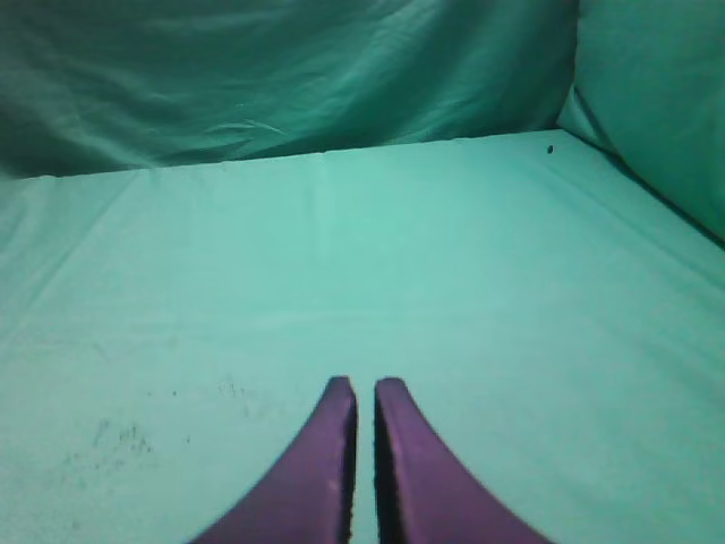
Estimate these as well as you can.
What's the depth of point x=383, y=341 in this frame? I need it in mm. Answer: 385 mm
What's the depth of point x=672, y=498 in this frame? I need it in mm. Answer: 268 mm
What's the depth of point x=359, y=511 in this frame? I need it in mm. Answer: 277 mm
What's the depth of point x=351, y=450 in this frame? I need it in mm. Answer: 95 mm
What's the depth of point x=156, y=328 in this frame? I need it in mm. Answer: 425 mm
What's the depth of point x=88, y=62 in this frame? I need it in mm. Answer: 697 mm
